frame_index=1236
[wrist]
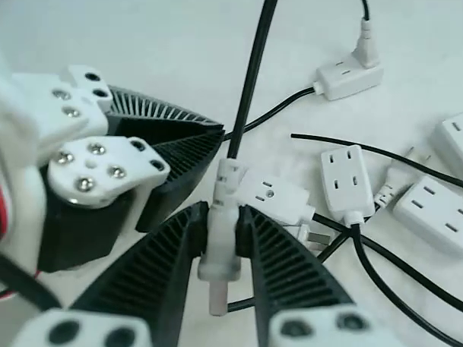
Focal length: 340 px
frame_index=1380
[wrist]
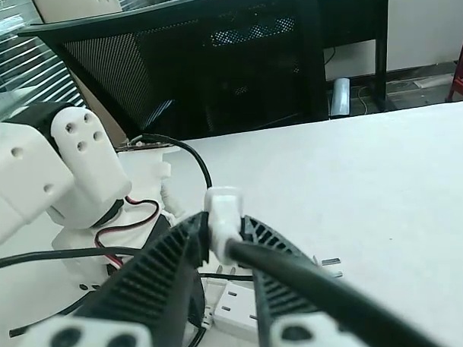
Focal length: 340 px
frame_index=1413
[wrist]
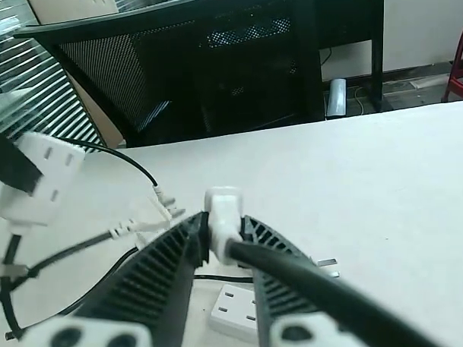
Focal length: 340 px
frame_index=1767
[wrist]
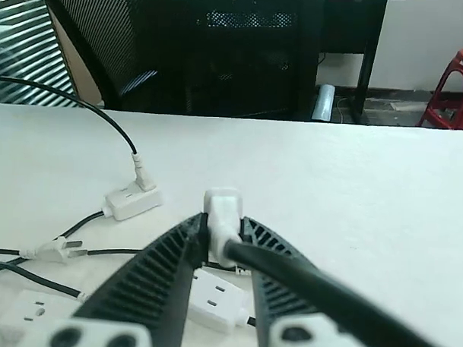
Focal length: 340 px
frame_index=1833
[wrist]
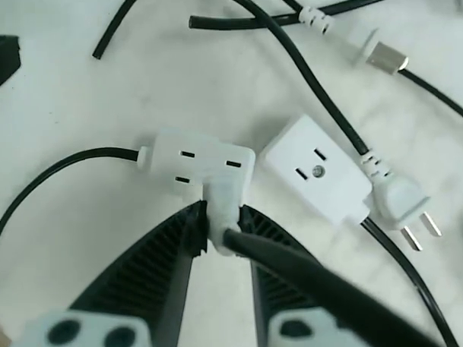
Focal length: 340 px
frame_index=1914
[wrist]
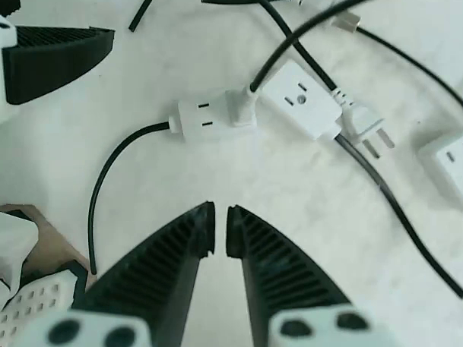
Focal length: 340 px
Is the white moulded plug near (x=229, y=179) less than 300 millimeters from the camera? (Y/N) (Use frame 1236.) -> Y.
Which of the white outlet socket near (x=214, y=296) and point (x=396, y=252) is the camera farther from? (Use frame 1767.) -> Farther: point (x=396, y=252)
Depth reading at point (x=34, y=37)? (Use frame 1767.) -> Roughly 972 millimeters.
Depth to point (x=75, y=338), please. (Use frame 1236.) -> 70 millimeters, roughly.
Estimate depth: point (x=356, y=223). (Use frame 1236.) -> Looks like 224 millimeters.
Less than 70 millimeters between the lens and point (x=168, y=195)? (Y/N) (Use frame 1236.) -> N.
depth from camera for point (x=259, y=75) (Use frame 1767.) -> 600 millimeters, roughly.
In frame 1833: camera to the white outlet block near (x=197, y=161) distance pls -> The depth is 157 millimeters.
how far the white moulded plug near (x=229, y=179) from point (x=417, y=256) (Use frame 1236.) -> 157 millimeters
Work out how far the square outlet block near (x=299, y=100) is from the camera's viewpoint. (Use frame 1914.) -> Approximately 209 millimeters.
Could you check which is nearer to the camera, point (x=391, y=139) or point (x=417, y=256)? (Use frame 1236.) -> Point (x=417, y=256), it seems.
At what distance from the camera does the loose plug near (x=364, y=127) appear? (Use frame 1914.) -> It's 218 millimeters away.
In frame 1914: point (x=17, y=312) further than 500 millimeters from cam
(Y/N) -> N.
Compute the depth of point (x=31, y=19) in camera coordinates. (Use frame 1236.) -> It's roughly 501 millimeters from the lens.
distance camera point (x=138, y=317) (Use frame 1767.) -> 82 millimeters.
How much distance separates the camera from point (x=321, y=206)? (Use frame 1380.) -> Its depth is about 342 millimeters.
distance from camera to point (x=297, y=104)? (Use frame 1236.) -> Close to 304 millimeters.
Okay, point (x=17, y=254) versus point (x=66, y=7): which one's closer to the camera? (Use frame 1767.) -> That would be point (x=17, y=254).
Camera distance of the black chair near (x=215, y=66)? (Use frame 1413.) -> It's roughly 593 millimeters from the lens.
